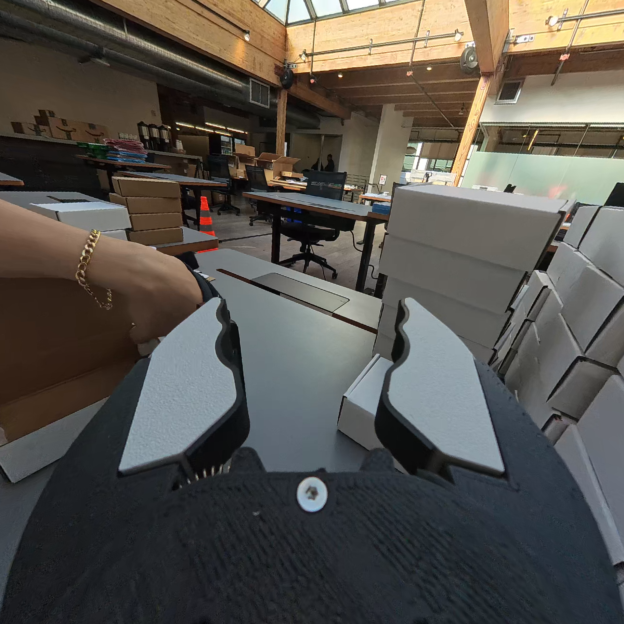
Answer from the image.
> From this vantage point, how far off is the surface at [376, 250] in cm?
425.5 cm
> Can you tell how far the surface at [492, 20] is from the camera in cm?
339.2 cm
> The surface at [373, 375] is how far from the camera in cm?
32.6 cm
